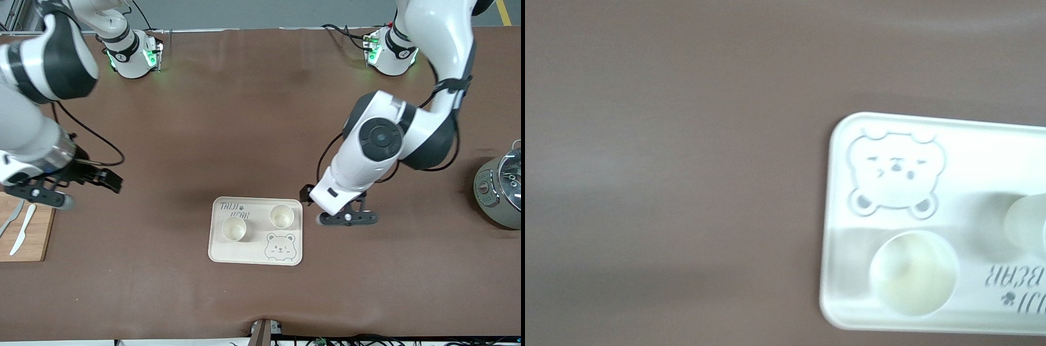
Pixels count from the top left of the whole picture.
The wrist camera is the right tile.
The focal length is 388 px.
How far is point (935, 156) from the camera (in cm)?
40.0
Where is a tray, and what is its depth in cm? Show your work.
Position in the image: (975, 161)
Edge pixels: (968, 331), (983, 123)
Size in the image = √((983 − 968)² + (331 − 123)²) = 209 px
Physical size ≈ 22.4 cm
Distance from the camera = focal length × physical size ÷ size in the image = 388 × 22.4 ÷ 209 = 41.6 cm
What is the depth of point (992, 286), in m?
0.421
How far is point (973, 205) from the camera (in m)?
0.409
